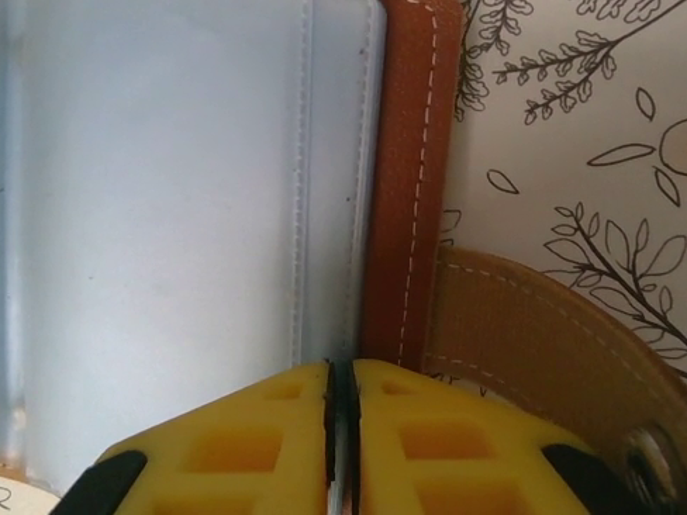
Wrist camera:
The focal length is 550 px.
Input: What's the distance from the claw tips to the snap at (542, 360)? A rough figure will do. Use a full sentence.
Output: From the end effector fingertips to the snap at (542, 360) it is 33 mm.
